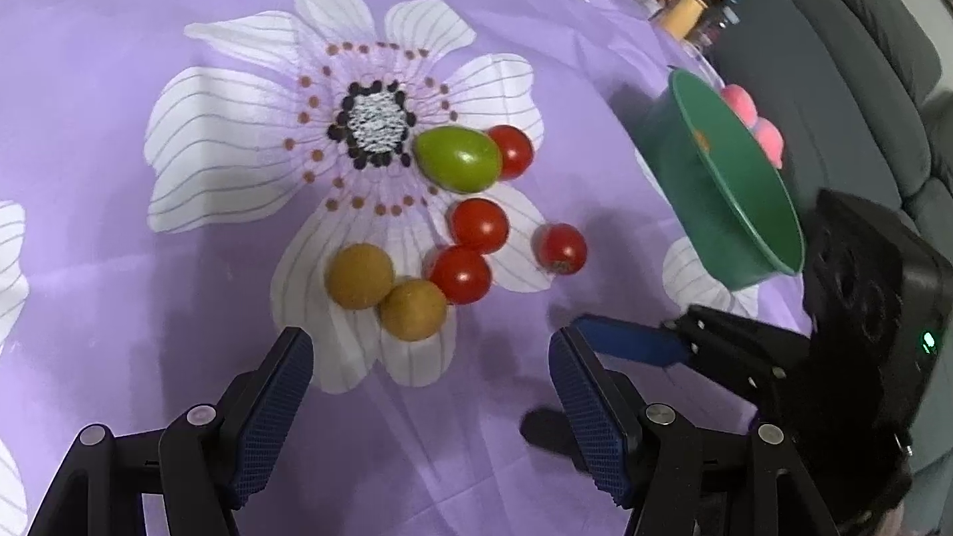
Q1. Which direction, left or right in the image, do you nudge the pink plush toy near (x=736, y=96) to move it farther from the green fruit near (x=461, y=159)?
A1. Right.

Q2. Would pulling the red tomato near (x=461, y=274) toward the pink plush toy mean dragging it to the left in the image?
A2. No.

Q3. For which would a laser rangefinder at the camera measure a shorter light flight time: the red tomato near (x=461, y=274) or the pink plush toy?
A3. The red tomato.

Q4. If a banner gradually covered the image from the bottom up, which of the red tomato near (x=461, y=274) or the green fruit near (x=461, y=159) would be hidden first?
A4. The red tomato.

